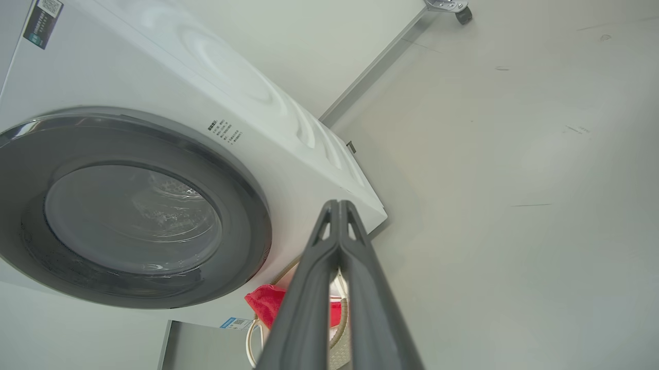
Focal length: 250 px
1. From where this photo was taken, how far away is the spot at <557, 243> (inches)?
15.3 inches.
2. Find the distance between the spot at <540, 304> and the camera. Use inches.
14.5 inches.
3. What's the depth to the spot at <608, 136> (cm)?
40.3 centimeters.
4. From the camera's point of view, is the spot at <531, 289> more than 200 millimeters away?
Yes.
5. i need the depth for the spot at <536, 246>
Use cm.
40.9 centimeters.
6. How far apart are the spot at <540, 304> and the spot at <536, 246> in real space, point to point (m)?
0.093 meters.
